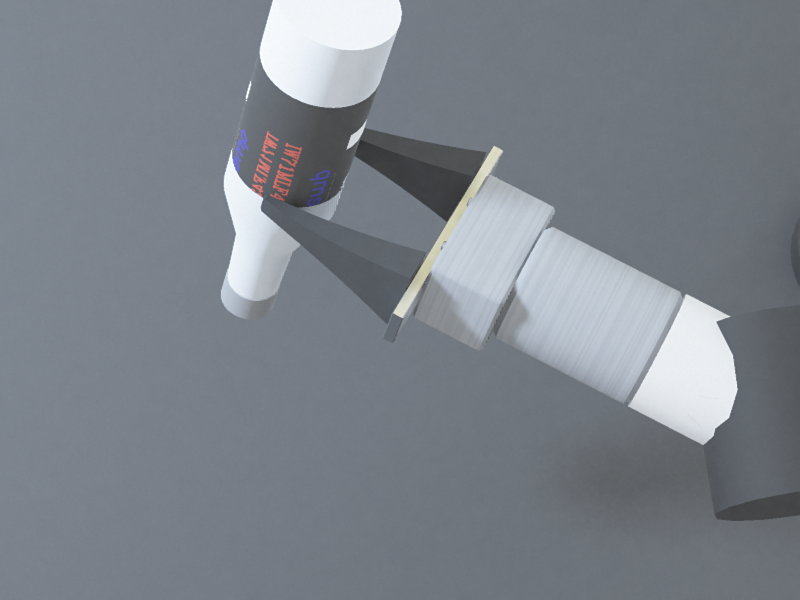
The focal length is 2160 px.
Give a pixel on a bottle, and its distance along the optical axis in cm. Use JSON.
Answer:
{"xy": [300, 130], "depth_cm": 103.8}

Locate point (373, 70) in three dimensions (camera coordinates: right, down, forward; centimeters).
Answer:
(-1.2, -10.8, 101.7)

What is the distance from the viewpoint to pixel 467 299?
1058 mm

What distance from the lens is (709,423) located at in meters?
1.057

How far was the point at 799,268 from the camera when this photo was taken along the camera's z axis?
1.410 m

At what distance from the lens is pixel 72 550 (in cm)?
138.5

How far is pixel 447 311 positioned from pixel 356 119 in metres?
0.106

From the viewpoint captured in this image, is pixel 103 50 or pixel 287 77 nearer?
pixel 287 77

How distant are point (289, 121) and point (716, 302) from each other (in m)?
0.479

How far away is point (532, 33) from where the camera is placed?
1476 millimetres

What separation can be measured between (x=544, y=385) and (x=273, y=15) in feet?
1.546

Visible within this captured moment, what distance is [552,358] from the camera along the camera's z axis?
1072mm

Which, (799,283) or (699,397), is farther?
(799,283)

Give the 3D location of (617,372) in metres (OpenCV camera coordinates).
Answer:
(0.107, 0.036, 1.060)

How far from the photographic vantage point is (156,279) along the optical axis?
1.431 metres

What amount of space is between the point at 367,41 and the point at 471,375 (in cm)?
45.1

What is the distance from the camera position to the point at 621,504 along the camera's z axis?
1392 mm
